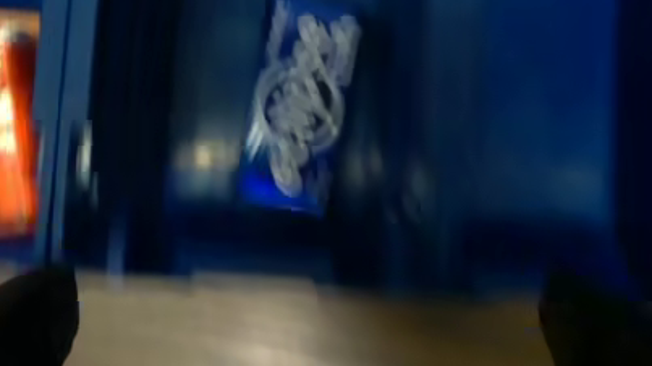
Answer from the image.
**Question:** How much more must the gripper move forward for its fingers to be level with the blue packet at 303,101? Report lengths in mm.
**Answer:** 99 mm

